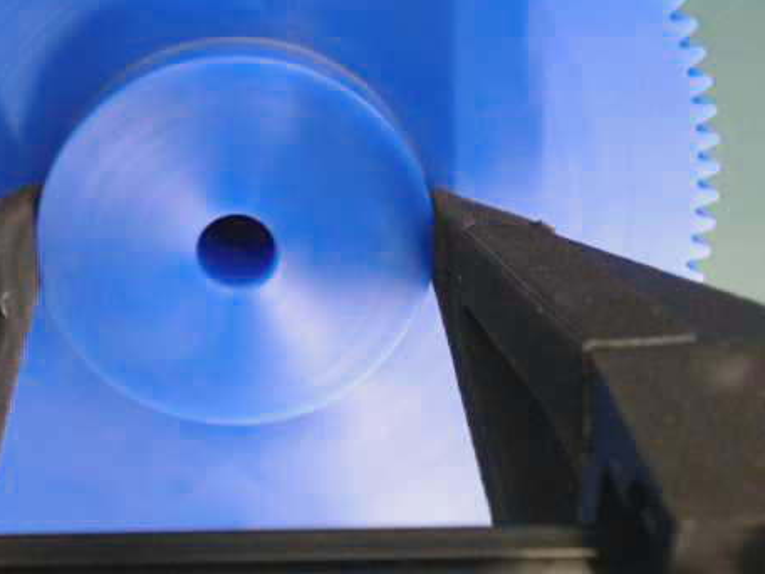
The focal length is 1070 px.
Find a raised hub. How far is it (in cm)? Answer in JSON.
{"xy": [237, 247], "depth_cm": 17.5}
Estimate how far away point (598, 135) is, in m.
0.177
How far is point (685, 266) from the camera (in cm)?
18.6
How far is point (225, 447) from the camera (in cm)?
19.2
